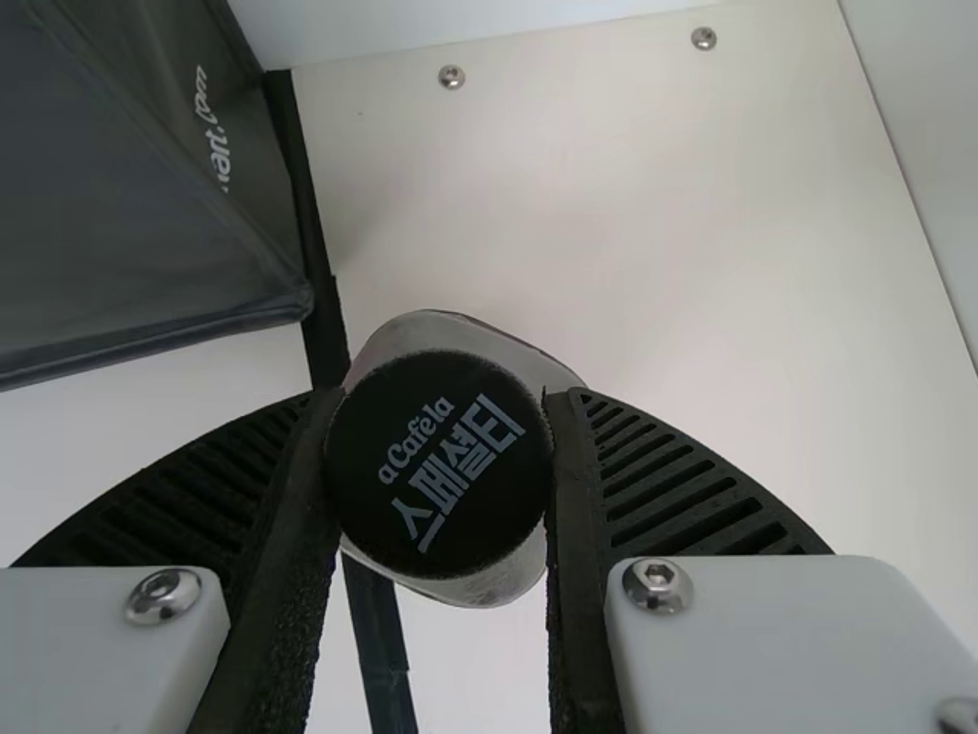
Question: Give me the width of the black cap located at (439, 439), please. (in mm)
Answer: 36

